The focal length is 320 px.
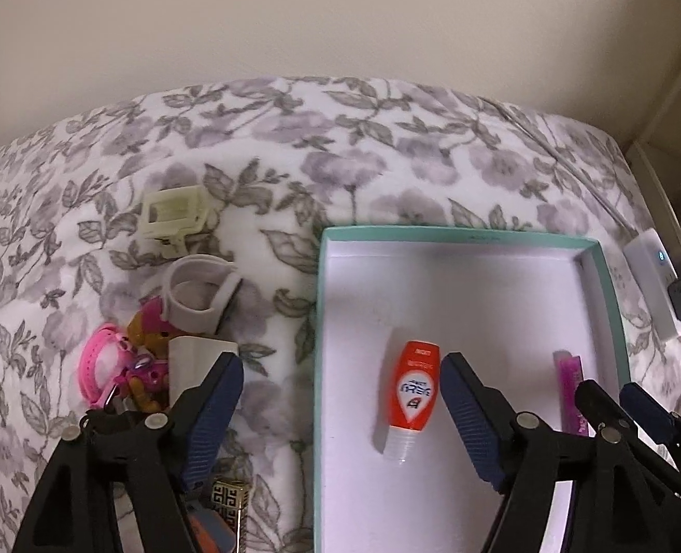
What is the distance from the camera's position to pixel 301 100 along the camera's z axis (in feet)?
0.988

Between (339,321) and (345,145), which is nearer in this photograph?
(339,321)

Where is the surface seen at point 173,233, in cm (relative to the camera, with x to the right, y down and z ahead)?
(-12.3, -3.2, 21.2)

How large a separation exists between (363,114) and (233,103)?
0.146m

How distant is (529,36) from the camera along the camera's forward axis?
24.7 centimetres

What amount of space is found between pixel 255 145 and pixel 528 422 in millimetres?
289

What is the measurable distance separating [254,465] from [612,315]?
284 mm

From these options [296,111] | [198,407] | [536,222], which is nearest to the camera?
[198,407]

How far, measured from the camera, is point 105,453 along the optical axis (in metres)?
0.059

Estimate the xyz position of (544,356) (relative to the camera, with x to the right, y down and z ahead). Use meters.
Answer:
(0.149, 0.059, 0.194)

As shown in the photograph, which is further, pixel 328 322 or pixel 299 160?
pixel 299 160

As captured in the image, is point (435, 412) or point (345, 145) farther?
point (345, 145)

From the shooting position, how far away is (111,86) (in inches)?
12.51

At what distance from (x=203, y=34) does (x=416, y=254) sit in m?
0.355

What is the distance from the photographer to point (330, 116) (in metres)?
0.290

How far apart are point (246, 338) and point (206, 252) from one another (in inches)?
3.00

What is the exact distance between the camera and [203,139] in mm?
281

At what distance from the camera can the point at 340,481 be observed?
0.539 feet

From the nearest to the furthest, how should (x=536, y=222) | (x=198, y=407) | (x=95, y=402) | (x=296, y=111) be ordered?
1. (x=198, y=407)
2. (x=95, y=402)
3. (x=536, y=222)
4. (x=296, y=111)

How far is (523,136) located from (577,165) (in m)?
0.078

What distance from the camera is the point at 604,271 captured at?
196mm

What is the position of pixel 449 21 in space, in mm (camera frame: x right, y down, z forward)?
(123, -285, 257)

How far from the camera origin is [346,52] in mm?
306
